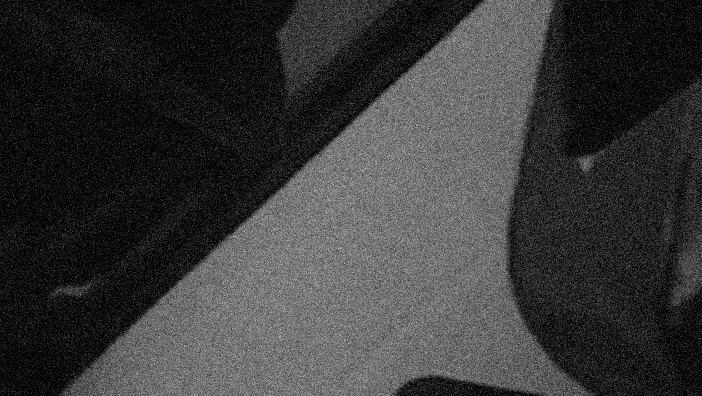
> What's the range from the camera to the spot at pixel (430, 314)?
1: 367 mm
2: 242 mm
2
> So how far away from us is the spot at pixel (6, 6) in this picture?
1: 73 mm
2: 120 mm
1
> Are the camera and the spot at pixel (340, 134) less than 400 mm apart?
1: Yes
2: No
1
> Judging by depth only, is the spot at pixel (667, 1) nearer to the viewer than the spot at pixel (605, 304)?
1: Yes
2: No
1
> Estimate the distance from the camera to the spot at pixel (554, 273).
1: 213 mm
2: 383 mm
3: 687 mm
1
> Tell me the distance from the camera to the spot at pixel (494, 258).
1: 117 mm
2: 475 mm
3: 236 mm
3
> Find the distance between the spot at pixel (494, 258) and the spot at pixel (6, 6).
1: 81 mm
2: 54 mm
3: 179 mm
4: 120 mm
3
